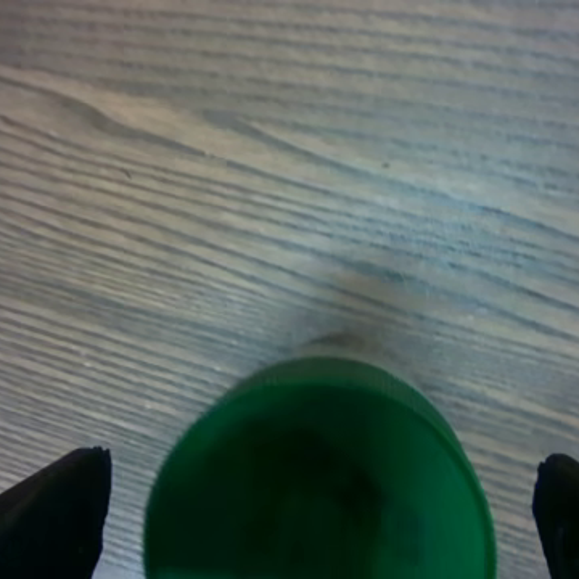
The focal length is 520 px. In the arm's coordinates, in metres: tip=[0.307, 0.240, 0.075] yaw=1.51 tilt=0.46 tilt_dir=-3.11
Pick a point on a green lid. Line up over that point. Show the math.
Green lid: at (317, 484)
Where the gripper would land: (324, 478)
Gap right in the image ≈ -0.001 m
Gap up in the image ≈ 0.001 m
Image right, in the arm's axes = (cos(yaw), sin(yaw)) = (cos(1.51), sin(1.51)) = (0.061, 0.998)
Image up, in the arm's axes = (-sin(yaw), cos(yaw)) = (-0.998, 0.061)
Move = gap right · image right + gap up · image up = -0.001 · (0.061, 0.998) + 0.001 · (-0.998, 0.061) = (-0.001, -0.001) m
Goal = tip + move = (0.307, 0.240) + (-0.001, -0.001) = (0.306, 0.239) m
Length of the move = √((-0.001)² + (-0.001)²) = 0.001 m
Already lined up (within 0.02 m)? 0.001 < 0.02, so yes
